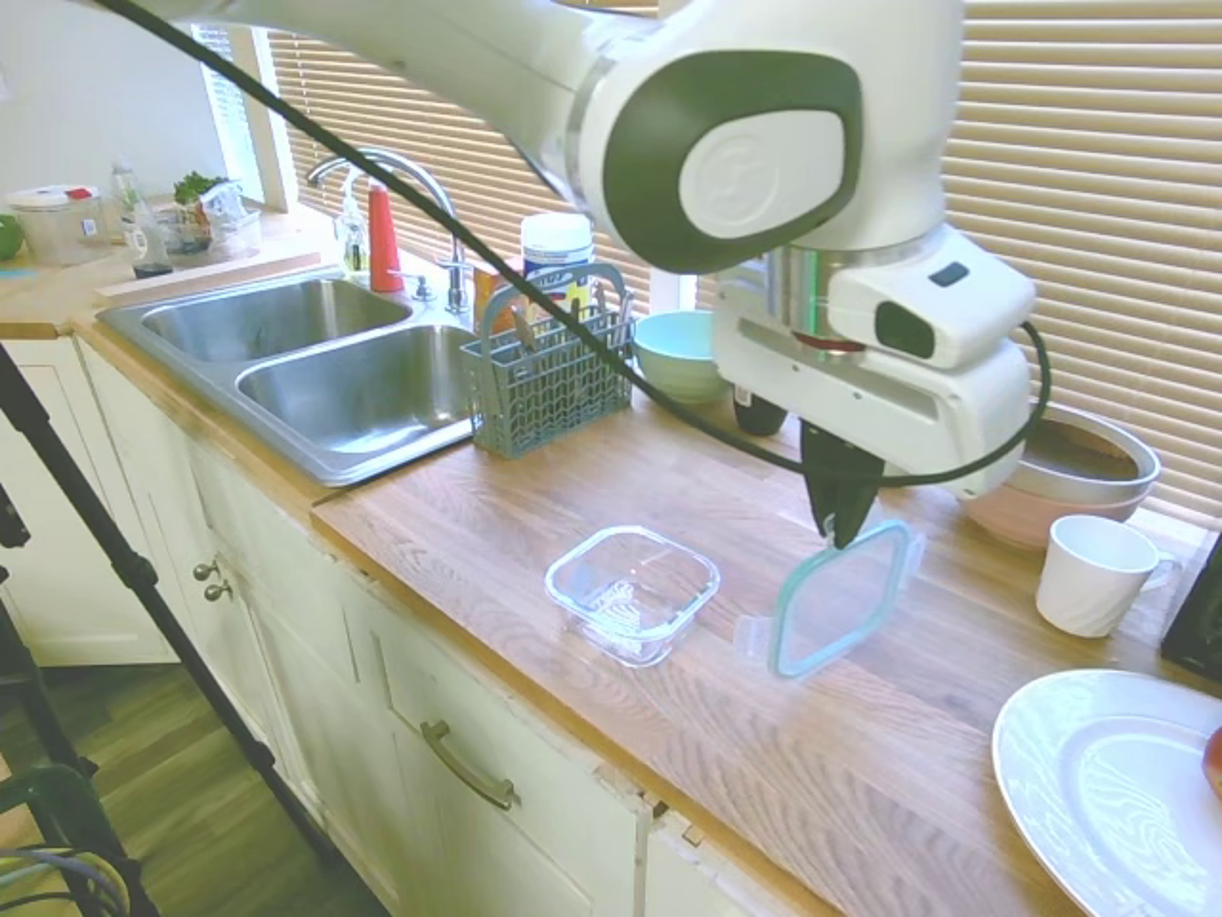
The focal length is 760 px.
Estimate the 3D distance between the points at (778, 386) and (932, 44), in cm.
20.2
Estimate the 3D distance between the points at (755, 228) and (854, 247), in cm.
6.8
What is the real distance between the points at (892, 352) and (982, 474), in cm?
7.3
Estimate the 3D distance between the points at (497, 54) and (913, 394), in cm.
25.8
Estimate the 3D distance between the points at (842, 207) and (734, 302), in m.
0.135
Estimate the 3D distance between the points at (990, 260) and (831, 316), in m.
0.076
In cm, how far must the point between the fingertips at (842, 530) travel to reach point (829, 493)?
3.8
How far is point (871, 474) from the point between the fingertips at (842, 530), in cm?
6.1
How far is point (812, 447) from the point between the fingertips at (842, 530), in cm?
6.9
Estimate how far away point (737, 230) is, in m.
0.299
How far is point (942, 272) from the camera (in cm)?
34.6
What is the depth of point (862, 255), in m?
0.346
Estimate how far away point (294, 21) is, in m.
0.299
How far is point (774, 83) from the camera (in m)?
0.275
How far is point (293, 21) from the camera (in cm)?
29.8
